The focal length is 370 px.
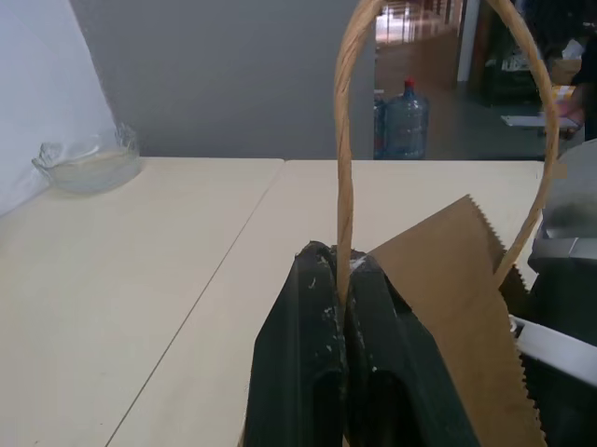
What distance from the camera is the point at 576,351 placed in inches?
4.13

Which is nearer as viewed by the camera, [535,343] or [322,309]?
[322,309]

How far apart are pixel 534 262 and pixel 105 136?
0.717m

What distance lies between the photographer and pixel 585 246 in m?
0.135

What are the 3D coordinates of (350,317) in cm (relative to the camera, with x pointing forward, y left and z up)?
(6.6, -0.9, -1.7)

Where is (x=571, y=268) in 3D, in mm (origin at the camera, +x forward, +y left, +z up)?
(133, -100, -16)

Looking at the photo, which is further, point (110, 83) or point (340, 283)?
point (110, 83)

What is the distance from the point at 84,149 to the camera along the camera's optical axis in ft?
2.157

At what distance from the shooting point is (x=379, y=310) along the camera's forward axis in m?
0.066

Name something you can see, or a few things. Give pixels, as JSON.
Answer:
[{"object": "water-cooler jug", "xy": [403, 119]}]

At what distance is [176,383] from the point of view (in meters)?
0.285

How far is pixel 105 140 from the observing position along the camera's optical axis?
2.192ft

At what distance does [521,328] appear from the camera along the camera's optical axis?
0.397ft

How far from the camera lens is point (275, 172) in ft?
1.925

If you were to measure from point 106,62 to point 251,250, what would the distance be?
0.540 meters

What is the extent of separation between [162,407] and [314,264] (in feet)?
0.828

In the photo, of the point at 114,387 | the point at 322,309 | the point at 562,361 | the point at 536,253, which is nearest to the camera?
the point at 322,309
